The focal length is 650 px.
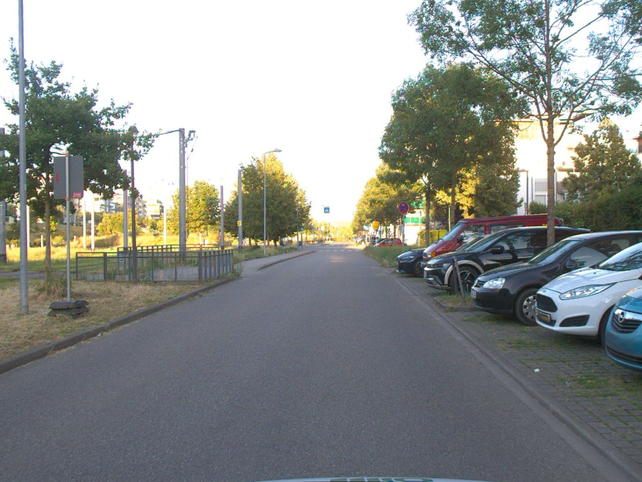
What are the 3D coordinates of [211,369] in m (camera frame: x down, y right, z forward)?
(1.42, -1.27, 7.58)

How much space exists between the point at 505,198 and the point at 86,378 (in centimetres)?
5720

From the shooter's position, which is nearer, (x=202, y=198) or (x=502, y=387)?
(x=502, y=387)

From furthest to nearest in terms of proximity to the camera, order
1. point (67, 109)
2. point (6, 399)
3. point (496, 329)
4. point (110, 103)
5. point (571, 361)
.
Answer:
1. point (110, 103)
2. point (67, 109)
3. point (496, 329)
4. point (571, 361)
5. point (6, 399)

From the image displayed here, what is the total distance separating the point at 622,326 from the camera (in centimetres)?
644

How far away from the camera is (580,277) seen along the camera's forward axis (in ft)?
28.7

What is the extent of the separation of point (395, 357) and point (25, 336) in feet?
17.6

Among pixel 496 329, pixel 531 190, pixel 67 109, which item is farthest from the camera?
pixel 531 190

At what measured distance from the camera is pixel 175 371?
7508 millimetres

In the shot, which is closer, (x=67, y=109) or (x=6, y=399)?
(x=6, y=399)

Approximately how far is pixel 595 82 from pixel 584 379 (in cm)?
966

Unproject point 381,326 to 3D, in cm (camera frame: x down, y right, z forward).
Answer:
(140, 104, 1112)

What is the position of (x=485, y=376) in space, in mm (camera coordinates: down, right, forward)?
(1432, 1827, 7150)

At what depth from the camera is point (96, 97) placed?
51.4ft

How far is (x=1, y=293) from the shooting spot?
15836 mm

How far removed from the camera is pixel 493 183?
5784 cm

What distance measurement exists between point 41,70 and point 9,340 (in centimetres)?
758

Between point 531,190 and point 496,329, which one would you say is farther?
point 531,190

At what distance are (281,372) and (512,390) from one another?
2.49 metres

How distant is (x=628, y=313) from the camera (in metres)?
6.38

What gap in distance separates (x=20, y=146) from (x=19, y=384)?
27.6 feet

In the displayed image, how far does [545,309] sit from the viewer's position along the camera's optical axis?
9.04m

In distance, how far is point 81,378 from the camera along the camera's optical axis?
24.1ft
